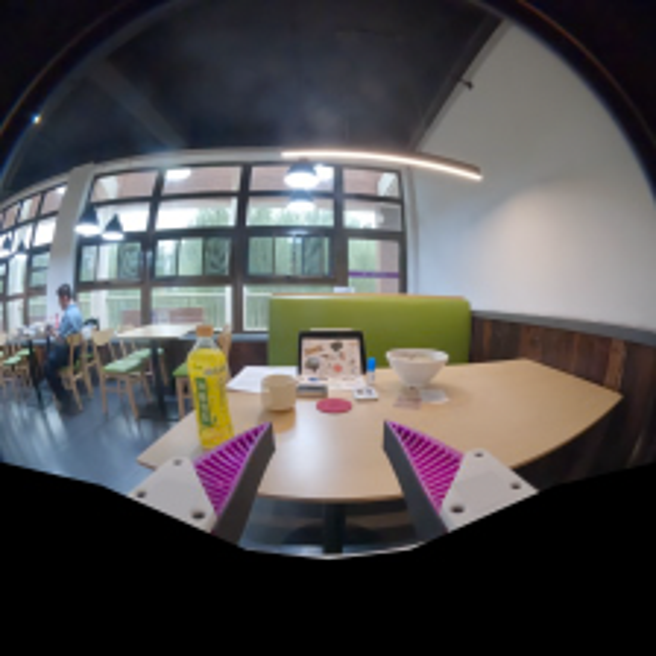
the small tan cup at (282,393) depth from viewpoint: 0.58 m
the spot at pixel (244,133) depth value: 2.44 m
the small tan cup at (282,393)–the tall yellow bottle at (209,393) distance: 0.22 m
